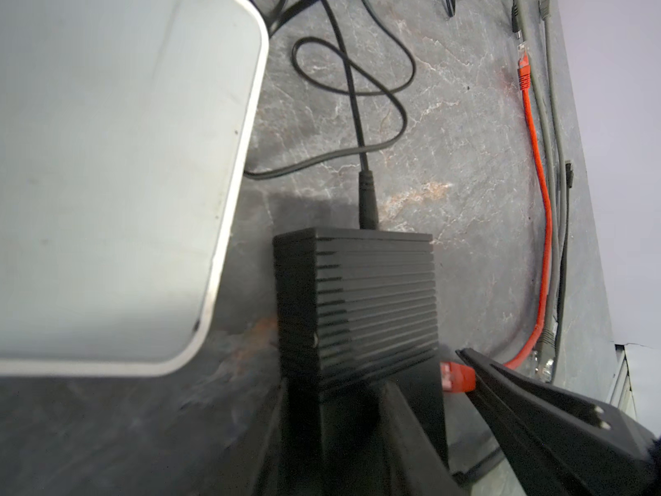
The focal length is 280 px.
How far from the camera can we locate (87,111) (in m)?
0.06

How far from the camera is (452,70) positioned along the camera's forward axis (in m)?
0.22

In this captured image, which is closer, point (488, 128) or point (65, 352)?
point (65, 352)

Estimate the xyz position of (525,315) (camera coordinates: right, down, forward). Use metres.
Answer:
(0.177, 0.057, 0.256)

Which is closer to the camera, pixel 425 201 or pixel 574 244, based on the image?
pixel 425 201

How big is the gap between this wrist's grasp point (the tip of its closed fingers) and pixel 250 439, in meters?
0.03

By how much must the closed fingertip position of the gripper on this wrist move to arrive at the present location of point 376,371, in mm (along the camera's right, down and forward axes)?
(17, -10, 1)

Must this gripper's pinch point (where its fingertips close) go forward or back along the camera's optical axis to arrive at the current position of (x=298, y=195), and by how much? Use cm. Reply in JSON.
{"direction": "forward", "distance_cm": 2.3}

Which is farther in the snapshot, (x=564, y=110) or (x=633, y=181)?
(x=633, y=181)

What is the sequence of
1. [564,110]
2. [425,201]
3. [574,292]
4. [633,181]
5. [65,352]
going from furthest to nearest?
[633,181] → [564,110] → [574,292] → [425,201] → [65,352]

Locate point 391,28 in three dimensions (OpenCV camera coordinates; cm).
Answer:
(3.8, -12.7, 17.2)

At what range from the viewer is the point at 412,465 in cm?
6.3

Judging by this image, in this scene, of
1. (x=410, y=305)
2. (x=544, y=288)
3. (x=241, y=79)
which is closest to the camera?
(x=241, y=79)

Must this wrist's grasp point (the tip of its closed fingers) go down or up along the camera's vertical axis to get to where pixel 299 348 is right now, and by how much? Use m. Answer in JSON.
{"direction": "up", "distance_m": 0.019}

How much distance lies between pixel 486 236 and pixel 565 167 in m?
0.26

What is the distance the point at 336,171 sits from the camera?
13.2 cm

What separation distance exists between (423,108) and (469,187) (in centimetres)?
7.0

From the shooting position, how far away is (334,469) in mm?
82

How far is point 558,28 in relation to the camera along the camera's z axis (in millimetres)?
497

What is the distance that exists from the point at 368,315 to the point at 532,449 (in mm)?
106

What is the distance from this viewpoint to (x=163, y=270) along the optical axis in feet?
0.22

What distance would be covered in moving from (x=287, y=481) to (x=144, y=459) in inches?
1.63

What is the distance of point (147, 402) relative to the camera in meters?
0.08

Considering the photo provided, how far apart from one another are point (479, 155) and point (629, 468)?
195 mm

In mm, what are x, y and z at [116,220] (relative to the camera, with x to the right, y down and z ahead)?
(-47, -6, 61)

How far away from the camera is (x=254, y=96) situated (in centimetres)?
8.5

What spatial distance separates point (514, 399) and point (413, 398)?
0.07m
